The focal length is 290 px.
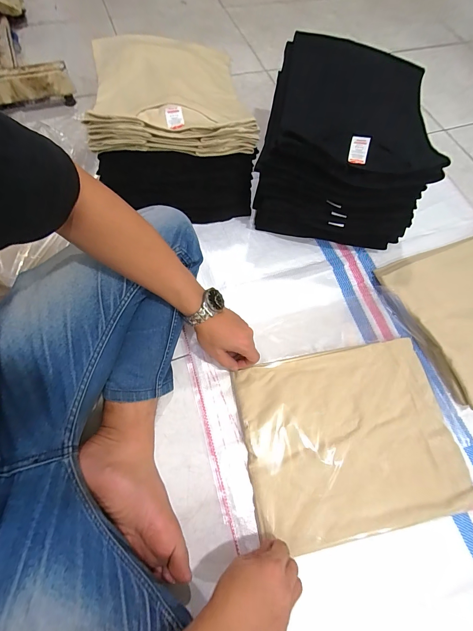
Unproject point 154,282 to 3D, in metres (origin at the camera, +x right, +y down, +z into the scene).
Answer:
(-0.112, -0.045, 0.404)

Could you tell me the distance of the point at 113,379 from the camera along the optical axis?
1.448ft

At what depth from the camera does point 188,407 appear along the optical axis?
0.498m

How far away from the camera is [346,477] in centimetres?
45.1

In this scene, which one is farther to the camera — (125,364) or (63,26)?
(63,26)

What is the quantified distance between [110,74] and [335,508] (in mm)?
876

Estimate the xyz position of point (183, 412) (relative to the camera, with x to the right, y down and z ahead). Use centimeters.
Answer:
(-8.8, 16.4, 49.4)

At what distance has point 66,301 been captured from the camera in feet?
1.298

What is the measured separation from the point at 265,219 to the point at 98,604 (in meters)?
0.623

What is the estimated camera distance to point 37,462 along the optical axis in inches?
13.29

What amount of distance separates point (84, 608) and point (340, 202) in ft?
2.116

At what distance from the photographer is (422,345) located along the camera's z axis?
537 millimetres

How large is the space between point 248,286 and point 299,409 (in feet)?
0.834

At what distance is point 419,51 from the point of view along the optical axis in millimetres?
909

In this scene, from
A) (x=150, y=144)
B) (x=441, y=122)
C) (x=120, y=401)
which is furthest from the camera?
(x=441, y=122)

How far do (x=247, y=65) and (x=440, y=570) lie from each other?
1.268 m

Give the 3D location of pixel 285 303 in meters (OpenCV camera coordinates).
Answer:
(0.098, -0.024, 0.586)

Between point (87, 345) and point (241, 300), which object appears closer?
point (87, 345)

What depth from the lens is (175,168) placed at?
21.27 inches

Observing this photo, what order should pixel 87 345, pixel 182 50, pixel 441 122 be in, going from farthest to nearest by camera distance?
1. pixel 441 122
2. pixel 182 50
3. pixel 87 345

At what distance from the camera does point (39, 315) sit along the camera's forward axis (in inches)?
15.22

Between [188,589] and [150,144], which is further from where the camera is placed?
[150,144]

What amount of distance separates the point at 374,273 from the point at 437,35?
2.938 feet
